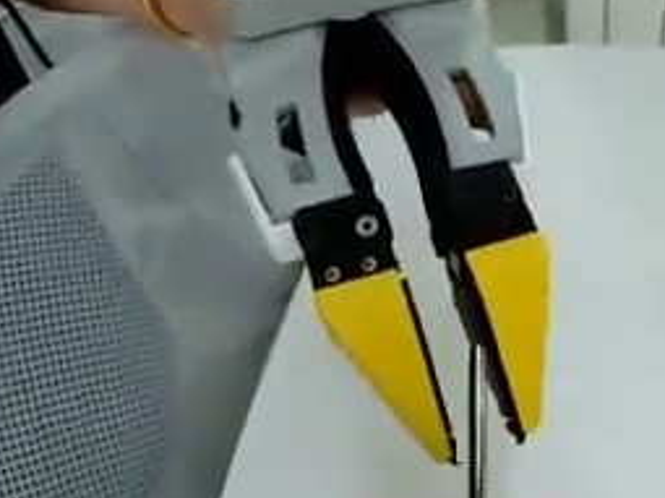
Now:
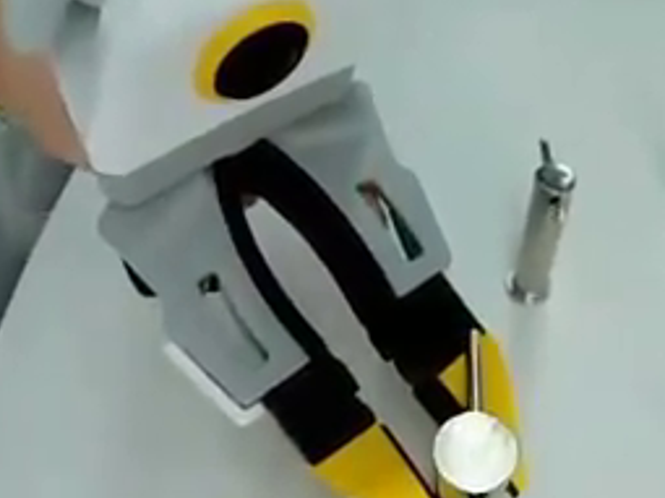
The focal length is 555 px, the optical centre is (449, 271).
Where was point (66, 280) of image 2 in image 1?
[311, 439]
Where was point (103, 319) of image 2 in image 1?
[371, 489]
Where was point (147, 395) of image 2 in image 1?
out of view
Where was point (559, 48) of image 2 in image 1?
out of view
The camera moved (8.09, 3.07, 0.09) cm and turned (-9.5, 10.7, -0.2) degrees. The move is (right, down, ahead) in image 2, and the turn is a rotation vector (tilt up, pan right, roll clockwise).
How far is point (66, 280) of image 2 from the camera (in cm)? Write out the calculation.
Match in image 1: (311, 439)
Lens distortion: too large to triangulate
Depth by eye ≈ 21.7 cm
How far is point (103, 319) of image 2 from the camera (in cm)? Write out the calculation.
Match in image 1: (371, 489)
Lens distortion: too large to triangulate
Depth by eye ≈ 20.6 cm
